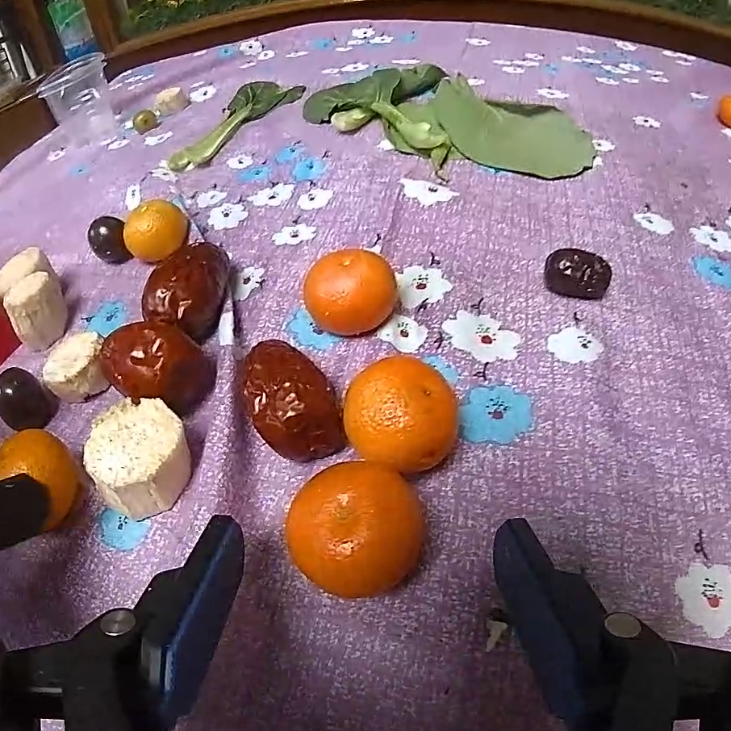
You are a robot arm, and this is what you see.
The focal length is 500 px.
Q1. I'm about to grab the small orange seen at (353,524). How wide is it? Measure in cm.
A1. 3.4

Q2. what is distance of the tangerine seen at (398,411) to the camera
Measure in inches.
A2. 5.1

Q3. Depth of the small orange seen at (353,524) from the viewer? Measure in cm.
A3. 11.1

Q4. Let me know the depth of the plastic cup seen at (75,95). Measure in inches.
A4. 14.1

